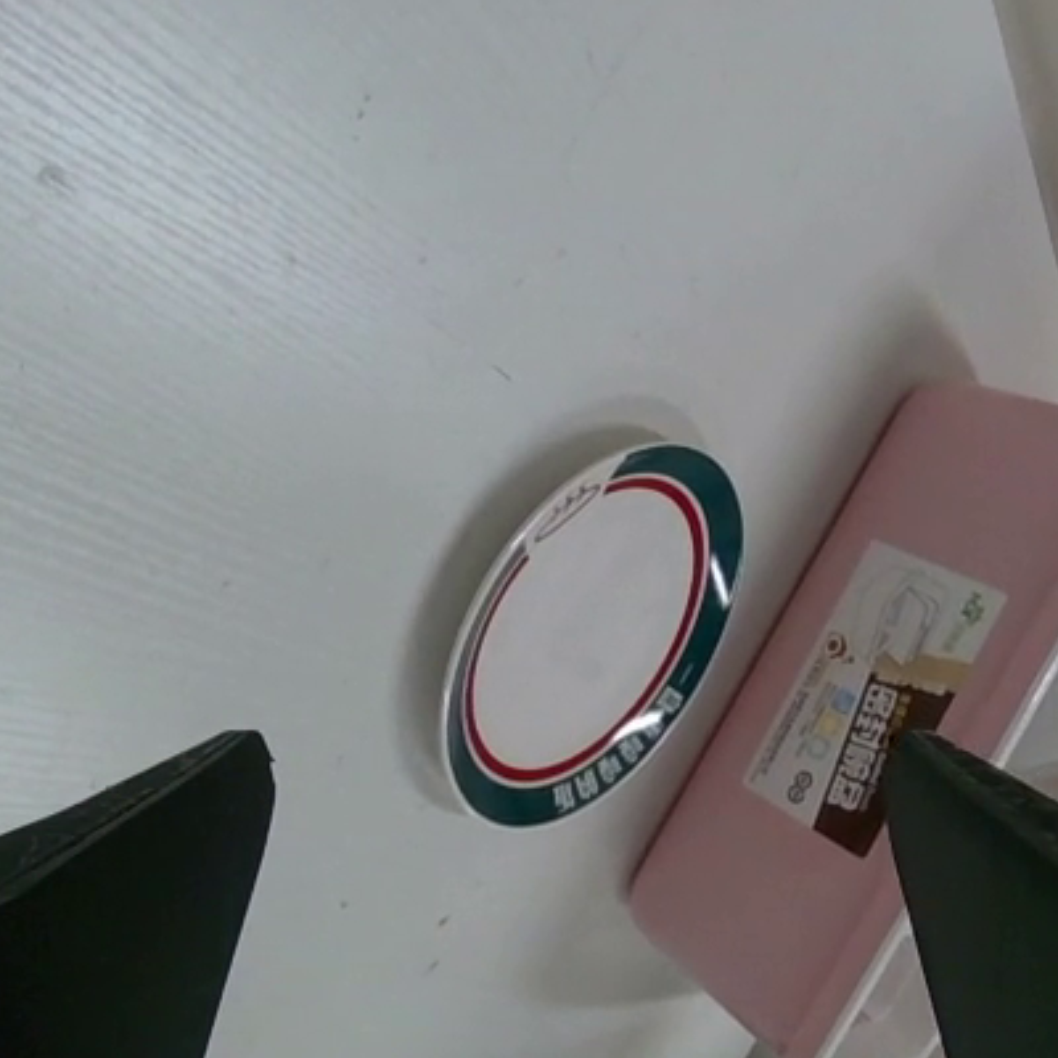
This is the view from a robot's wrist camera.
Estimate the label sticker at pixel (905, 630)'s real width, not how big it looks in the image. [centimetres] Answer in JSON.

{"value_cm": 7.5}

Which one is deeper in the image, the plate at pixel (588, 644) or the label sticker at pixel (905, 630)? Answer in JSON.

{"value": "label sticker"}

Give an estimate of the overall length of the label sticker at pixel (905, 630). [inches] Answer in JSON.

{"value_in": 5.9}

